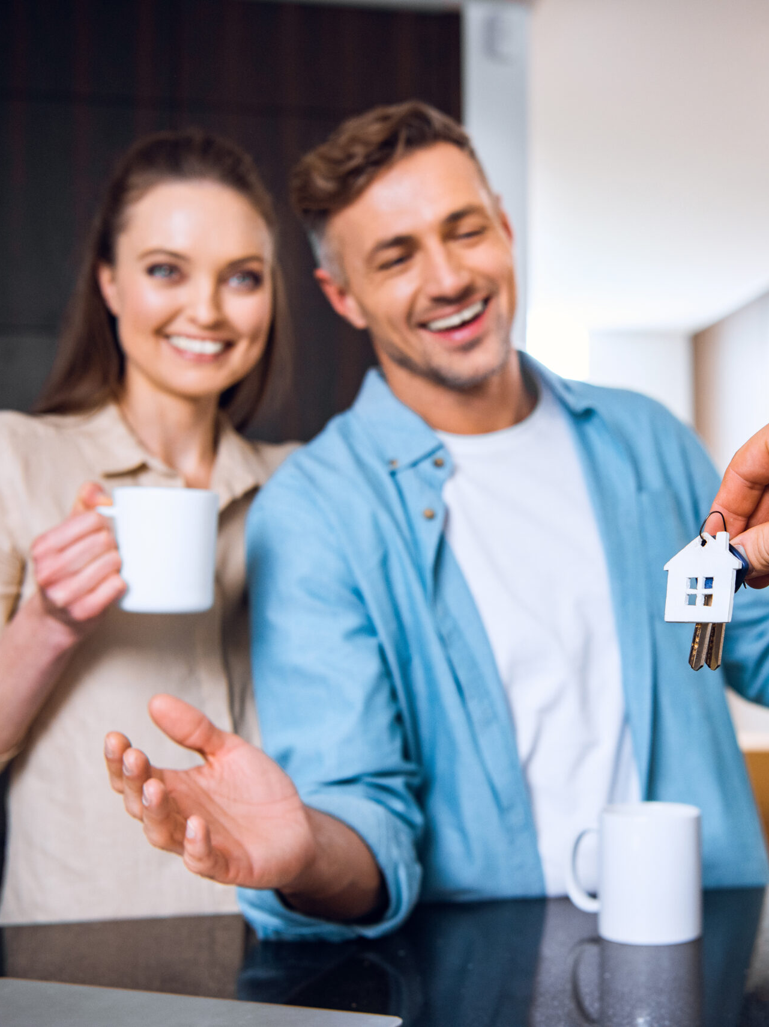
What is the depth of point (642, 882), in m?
0.896
